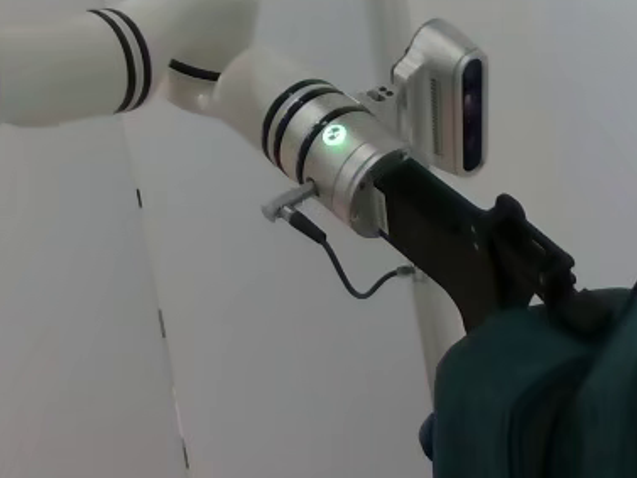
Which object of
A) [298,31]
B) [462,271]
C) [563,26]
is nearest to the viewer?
[462,271]

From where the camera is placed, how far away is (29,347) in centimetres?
120.5

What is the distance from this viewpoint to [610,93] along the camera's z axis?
34.46 inches

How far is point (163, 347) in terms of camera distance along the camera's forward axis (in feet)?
4.010

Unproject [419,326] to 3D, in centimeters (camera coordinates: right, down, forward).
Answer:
(12.6, 10.9, 126.5)

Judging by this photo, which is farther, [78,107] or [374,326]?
[374,326]

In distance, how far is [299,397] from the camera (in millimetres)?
1239

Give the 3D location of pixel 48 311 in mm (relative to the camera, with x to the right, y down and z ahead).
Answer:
(-311, 85, 1211)

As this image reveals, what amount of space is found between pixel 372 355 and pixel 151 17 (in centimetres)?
76.8

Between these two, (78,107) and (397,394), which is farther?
(397,394)

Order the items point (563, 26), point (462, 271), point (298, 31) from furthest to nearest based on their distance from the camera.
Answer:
point (298, 31) > point (563, 26) > point (462, 271)

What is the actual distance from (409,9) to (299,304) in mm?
377

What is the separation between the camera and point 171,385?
1220 millimetres

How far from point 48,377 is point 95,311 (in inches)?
3.61

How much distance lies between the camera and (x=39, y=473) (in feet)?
3.902

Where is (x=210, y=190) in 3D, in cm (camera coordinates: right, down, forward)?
(-12.9, -5.8, 124.8)

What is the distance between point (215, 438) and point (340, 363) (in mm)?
174

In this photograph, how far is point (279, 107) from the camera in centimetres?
54.9

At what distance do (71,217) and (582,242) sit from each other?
60.1 centimetres

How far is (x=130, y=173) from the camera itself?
1.229m

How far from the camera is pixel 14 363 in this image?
1200 millimetres

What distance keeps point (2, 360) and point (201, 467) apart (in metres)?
0.257

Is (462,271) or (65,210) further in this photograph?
(65,210)
